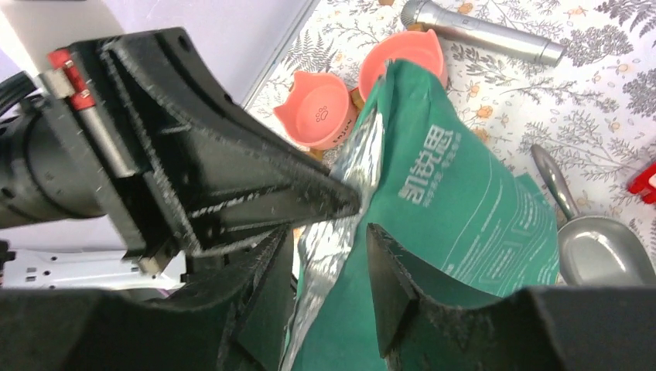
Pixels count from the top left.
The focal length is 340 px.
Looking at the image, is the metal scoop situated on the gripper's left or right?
right

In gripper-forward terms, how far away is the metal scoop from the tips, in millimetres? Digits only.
98

